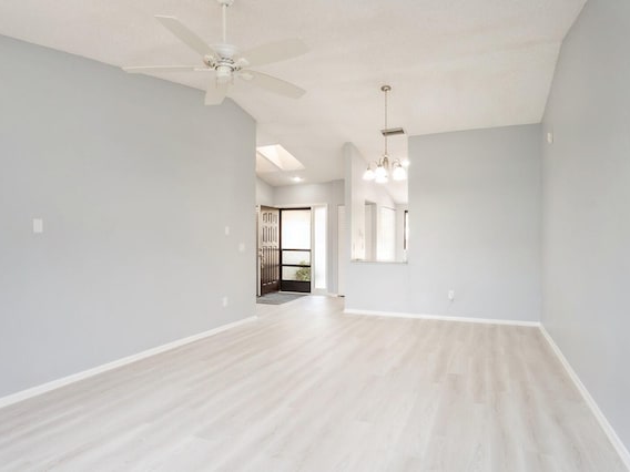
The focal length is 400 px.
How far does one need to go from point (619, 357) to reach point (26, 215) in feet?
14.1

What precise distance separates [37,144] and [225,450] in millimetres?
2817

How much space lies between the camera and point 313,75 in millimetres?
4480

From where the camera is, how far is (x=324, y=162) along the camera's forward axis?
299 inches

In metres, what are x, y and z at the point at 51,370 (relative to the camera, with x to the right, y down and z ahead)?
(-2.22, 1.13, 3.39)

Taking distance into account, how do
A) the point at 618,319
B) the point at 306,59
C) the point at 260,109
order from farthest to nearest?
the point at 260,109
the point at 306,59
the point at 618,319

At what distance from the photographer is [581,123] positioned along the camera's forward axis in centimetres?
323

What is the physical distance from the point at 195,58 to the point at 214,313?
3.04 meters

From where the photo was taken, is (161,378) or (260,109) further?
(260,109)

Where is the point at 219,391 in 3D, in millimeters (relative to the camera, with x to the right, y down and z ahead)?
(-783, 1271, 3291)

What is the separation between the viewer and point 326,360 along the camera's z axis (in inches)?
161

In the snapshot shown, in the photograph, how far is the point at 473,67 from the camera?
13.7ft

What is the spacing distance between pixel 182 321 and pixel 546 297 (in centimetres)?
447

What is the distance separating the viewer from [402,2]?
3023mm

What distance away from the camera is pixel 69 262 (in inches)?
140

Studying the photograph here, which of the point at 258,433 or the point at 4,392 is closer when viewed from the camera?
the point at 258,433

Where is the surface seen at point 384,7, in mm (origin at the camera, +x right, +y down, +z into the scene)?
(528, -1748, 3084)

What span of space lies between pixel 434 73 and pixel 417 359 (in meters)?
3.03

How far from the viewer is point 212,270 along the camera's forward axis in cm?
524

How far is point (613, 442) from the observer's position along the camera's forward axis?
8.02 feet

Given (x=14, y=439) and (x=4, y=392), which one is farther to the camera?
(x=4, y=392)

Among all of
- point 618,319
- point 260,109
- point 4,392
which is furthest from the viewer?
point 260,109

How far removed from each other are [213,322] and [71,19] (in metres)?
3.56
